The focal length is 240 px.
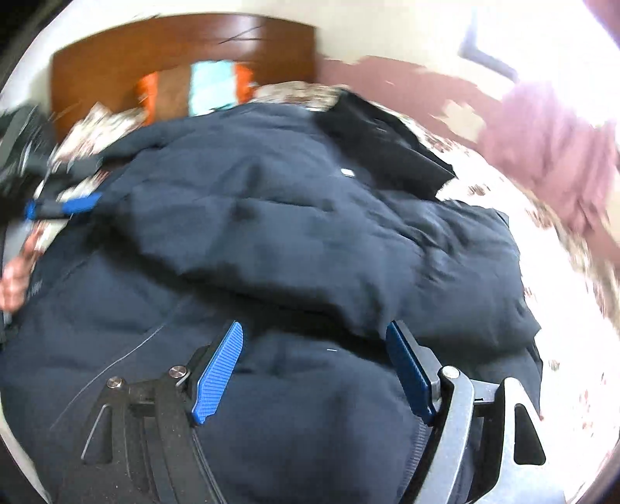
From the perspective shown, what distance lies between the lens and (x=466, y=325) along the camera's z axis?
6.38 inches

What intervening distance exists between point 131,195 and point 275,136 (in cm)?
22.4

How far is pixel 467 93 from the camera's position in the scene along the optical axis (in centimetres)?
70.8

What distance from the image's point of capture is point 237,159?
0.925ft

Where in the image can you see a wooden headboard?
(174,50)

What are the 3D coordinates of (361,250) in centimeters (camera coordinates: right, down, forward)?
(5.1, -1.0, 24.3)

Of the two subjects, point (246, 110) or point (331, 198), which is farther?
point (246, 110)

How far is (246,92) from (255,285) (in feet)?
3.422

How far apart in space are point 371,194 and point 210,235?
23.0cm

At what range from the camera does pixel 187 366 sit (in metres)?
0.070

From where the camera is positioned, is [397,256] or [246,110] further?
[246,110]

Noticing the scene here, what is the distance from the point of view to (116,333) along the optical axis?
0.122 m

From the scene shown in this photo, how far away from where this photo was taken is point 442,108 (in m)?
0.840

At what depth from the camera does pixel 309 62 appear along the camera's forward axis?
1.114m

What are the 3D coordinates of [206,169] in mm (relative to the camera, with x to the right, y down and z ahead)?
(-135, -115, 263)

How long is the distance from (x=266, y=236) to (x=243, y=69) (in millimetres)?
1097

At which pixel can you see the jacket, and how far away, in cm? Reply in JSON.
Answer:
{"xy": [271, 233], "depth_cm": 23.8}

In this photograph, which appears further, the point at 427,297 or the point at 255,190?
the point at 255,190

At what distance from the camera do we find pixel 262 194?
26.5 cm
